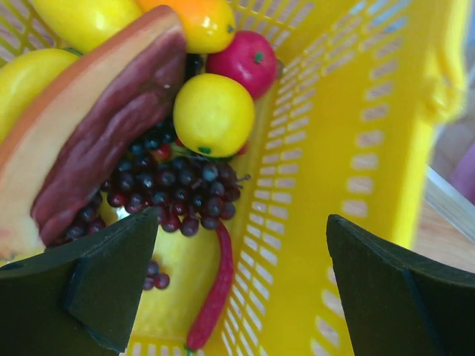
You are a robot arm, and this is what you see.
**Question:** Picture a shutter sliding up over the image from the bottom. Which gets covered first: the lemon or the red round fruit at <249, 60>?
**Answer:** the lemon

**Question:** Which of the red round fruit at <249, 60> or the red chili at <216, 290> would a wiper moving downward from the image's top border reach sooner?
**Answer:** the red round fruit

